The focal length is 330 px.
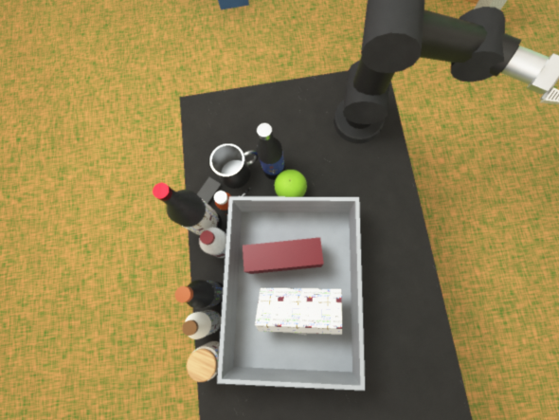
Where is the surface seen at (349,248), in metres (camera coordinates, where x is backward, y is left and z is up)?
(-0.847, -0.177, -0.100)

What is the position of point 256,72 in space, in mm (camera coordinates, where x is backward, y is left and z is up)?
(-1798, 126, 738)

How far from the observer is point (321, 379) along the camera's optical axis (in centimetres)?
70.2

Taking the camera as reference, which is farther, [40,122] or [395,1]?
[40,122]

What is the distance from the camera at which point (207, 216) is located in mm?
761

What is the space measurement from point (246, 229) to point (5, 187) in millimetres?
1609

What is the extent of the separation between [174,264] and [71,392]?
2.305 feet

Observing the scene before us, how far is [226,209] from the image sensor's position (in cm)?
82.8

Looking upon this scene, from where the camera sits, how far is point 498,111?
1641 mm

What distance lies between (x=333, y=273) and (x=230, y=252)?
0.865 ft

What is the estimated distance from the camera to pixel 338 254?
84.5 centimetres

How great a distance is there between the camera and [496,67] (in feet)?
2.33

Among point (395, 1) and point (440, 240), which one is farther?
point (440, 240)

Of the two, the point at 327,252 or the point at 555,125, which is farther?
the point at 555,125

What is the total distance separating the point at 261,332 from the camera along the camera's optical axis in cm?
81.4

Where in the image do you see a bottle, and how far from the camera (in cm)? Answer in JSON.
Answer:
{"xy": [202, 323], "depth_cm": 70.9}

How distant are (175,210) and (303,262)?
301 mm

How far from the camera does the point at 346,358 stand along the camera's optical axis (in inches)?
30.93
